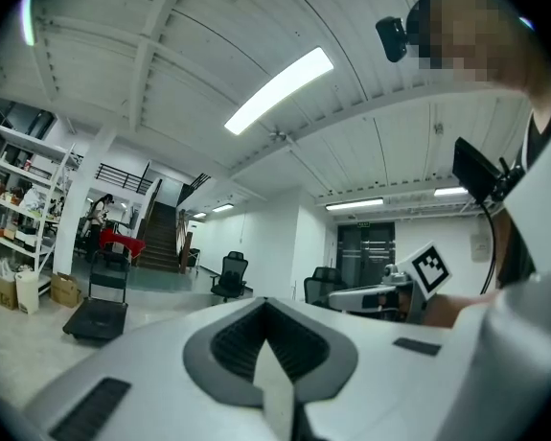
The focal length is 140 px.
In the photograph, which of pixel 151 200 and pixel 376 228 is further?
pixel 151 200

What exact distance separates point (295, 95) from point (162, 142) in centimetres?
223.0

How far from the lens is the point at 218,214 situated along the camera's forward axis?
18.289ft

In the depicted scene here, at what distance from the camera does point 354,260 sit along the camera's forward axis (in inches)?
171.36

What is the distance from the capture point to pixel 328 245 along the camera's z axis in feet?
14.309

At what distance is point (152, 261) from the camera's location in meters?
3.271

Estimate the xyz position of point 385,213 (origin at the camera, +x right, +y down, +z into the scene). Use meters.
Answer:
(3.335, -0.245, 3.843)

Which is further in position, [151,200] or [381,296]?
[151,200]

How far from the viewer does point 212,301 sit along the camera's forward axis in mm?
2410

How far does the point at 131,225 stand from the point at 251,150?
16.362 ft

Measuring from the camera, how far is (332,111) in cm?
143.0

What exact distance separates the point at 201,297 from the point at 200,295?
1.78 inches

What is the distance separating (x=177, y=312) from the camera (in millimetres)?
1816

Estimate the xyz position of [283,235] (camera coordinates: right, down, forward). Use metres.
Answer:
(0.168, 0.324, 3.136)

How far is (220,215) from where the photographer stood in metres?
5.397

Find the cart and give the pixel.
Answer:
(96, 320)

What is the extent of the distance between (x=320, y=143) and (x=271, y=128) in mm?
739

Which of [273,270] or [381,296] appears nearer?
[381,296]
